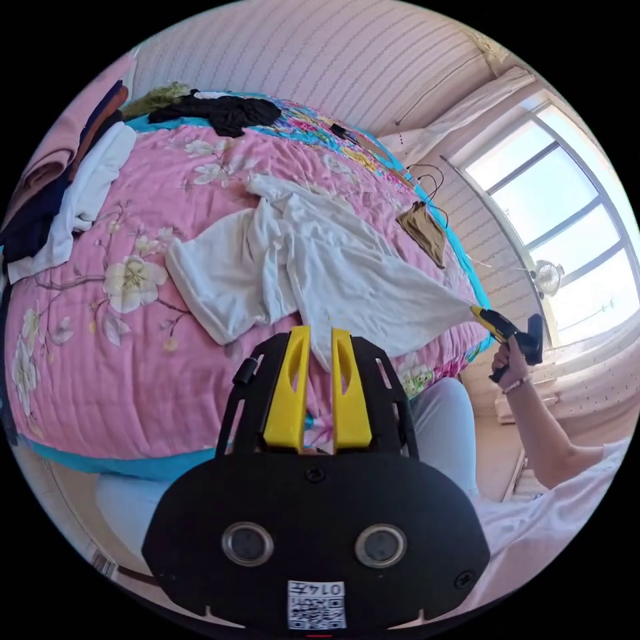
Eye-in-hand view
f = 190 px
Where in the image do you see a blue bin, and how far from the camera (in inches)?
There isn't a blue bin in this view.
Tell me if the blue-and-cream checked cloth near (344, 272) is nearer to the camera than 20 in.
I don't see any blue-and-cream checked cloth in this image.
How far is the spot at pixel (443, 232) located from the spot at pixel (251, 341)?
35.5 in.
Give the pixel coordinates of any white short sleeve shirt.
(313, 266)
